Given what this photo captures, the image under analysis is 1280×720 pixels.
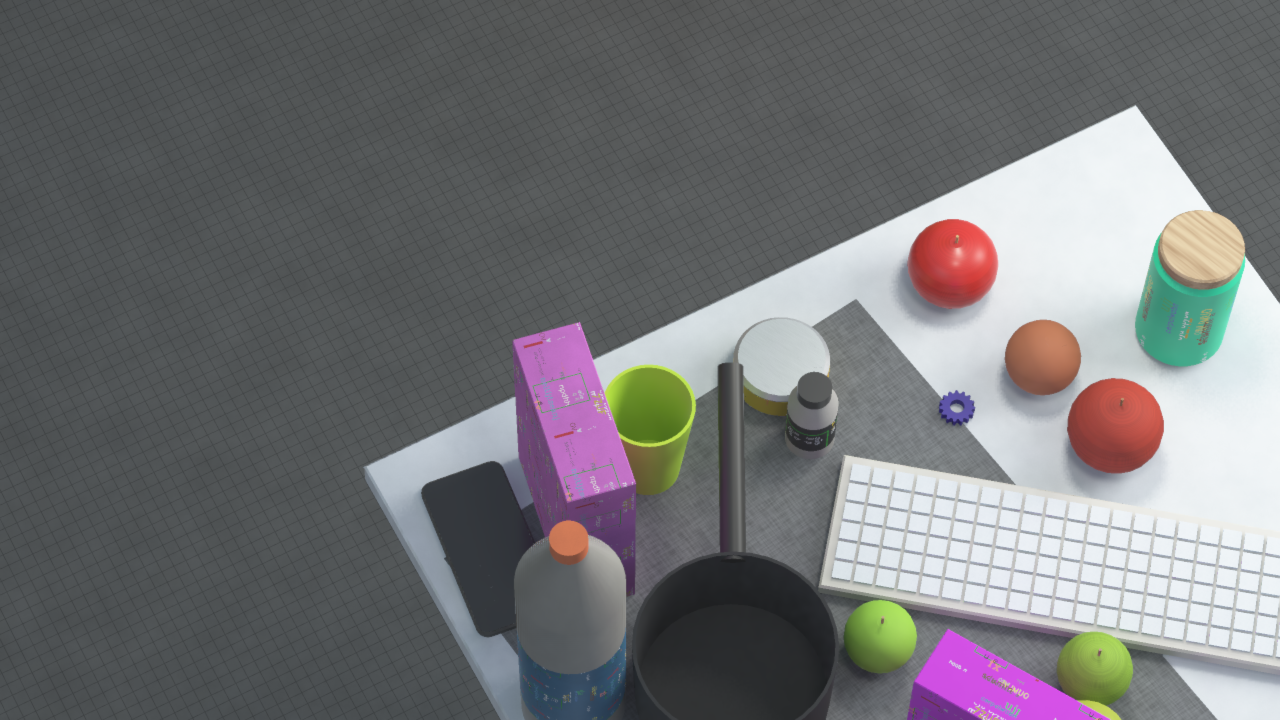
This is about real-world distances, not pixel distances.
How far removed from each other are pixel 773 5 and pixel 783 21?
27mm

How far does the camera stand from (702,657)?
298.8cm

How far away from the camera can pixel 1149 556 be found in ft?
9.925

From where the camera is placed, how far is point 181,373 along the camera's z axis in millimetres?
4079

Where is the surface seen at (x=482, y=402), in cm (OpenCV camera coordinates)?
(-18.1, 4.9, 406.3)

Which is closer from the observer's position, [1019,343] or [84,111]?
[1019,343]

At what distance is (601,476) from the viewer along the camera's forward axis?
284.1 centimetres

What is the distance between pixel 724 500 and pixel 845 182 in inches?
51.67

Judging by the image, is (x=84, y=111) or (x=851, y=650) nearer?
(x=851, y=650)

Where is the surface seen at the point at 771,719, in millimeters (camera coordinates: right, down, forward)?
(110, 301, 2961)

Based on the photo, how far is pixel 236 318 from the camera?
411.5 cm

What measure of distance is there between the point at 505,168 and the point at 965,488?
1.292 m

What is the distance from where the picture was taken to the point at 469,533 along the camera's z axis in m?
3.039

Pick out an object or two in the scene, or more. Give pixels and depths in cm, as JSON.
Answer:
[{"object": "gear", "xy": [957, 415], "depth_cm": 309.8}, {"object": "bottle", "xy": [571, 627], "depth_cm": 274.4}]

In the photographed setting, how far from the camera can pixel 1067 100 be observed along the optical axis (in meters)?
4.269

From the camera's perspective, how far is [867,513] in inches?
119.71

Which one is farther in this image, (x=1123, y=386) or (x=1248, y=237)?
(x=1248, y=237)

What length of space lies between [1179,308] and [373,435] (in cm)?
126.7
